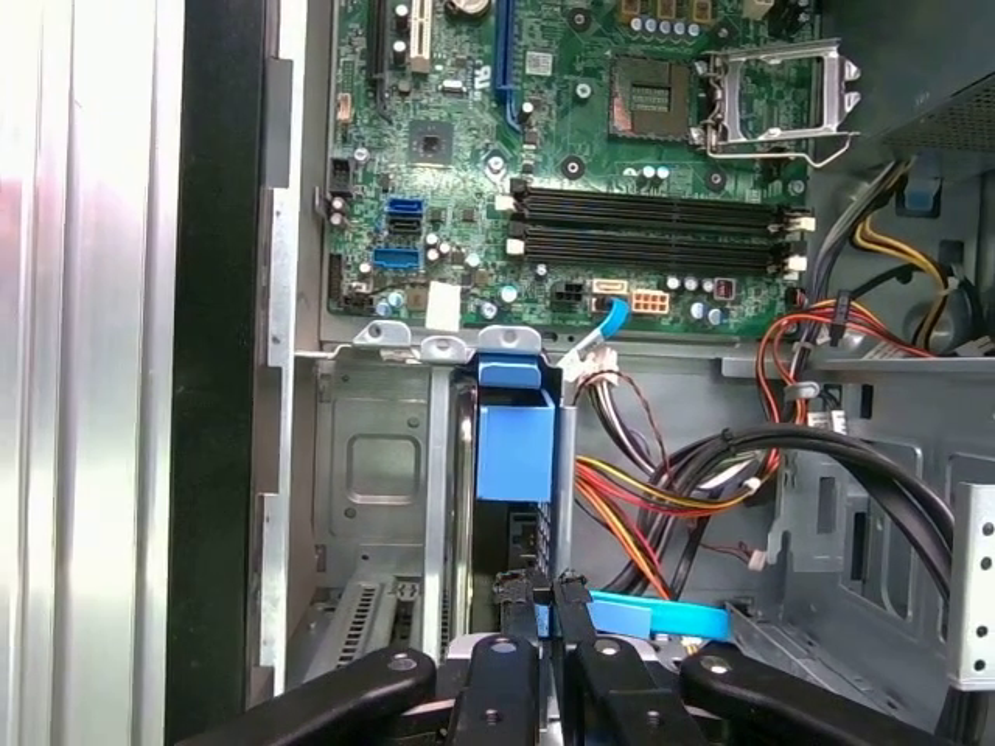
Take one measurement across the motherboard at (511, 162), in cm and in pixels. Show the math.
Actual size ≈ 24.5 cm
Opposite edges: (329, 159), (805, 169)
Size in pixels = √((805 - 329)² + (169 - 159)²) = 476 px
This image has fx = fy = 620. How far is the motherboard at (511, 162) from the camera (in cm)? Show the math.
Depth = focal length × actual size / size in pixels = 620 × 24.5 / 476 = 31.9 cm
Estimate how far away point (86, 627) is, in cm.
31.4
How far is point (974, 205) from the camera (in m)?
0.341
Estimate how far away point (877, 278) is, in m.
0.338
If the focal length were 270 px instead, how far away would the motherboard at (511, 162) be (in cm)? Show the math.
Depth = focal length × actual size / size in pixels = 270 × 24.5 / 476 = 13.9 cm
